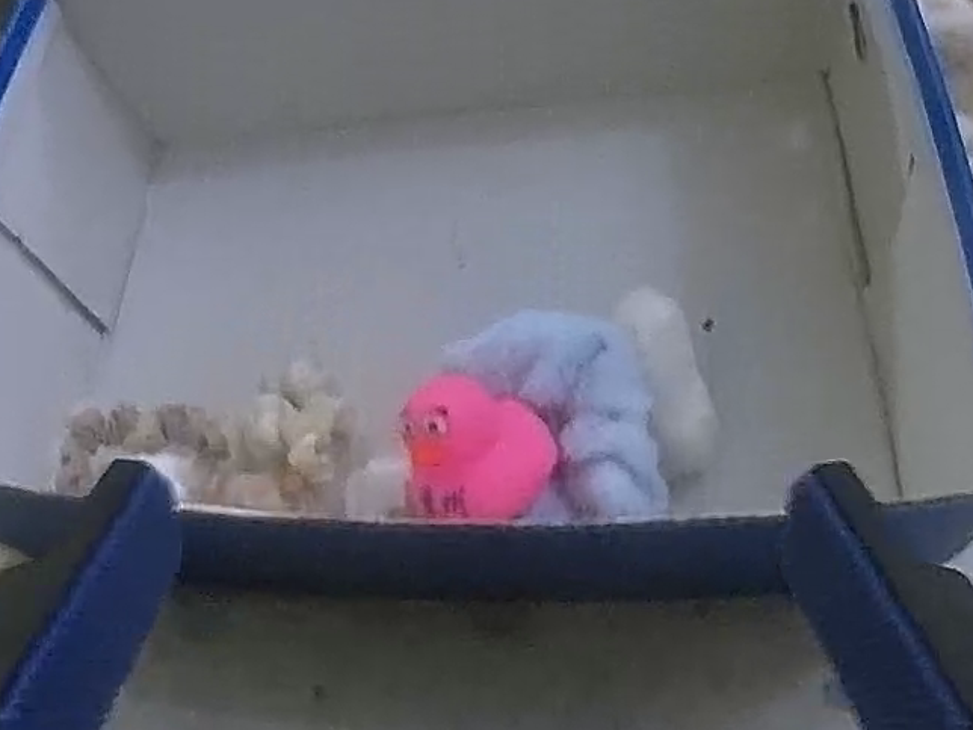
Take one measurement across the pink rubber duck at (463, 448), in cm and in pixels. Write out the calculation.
Physical size: about 4.5 cm
Edge pixels: (404, 448), (558, 448)
Size in pixels = 558 - 404 = 154 px
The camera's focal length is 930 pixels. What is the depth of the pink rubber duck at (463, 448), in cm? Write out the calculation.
Depth = focal length * physical size / size in pixels = 930 * 4.5 / 154 = 27.2 cm
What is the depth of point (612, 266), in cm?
35.8
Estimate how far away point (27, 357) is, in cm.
34.3
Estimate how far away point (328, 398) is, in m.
0.343
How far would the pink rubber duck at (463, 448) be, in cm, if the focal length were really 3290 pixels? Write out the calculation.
Depth = focal length * physical size / size in pixels = 3290 * 4.5 / 154 = 96.1 cm
